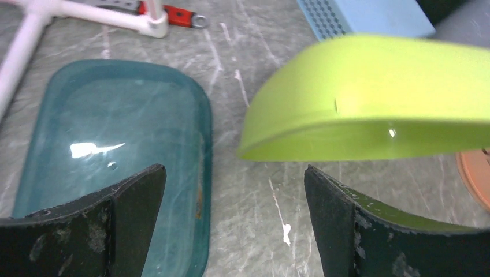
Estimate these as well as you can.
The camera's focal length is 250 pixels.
fingertip-to-teal container near column 116, row 133 distance: 325 mm.
jaw tip to the lime green container near column 370, row 98 distance: 104 mm.
